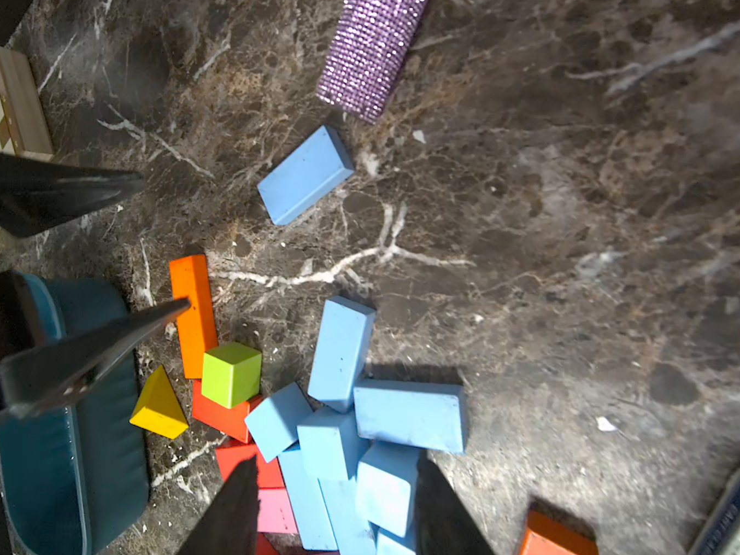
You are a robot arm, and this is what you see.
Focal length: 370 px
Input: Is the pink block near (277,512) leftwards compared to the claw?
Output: yes
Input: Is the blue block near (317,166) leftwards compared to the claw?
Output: yes
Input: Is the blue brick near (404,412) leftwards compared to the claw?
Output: no
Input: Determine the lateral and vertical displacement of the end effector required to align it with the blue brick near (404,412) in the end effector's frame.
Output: 3.8 centimeters to the right and 7.0 centimeters down
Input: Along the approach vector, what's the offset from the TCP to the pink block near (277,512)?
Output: 9.3 centimeters
